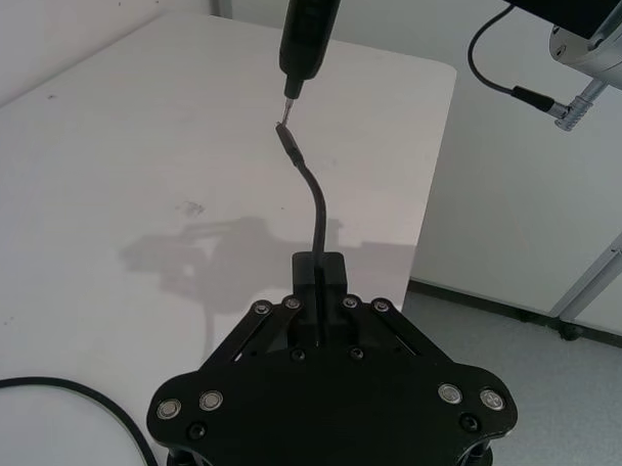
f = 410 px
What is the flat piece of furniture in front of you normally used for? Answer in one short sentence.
It is normally used as a surface to put things on or work at.
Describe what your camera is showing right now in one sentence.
A black gripper holds a short, dark, cable-like piece whose tip meets the thin metal tip of a black tool above a white table, with a grey floor and part of some other equipment to the right.
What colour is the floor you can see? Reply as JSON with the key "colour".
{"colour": "grey"}
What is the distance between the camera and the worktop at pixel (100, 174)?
~39.1cm
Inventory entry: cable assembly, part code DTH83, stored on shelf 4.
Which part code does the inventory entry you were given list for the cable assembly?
Part code DTH83
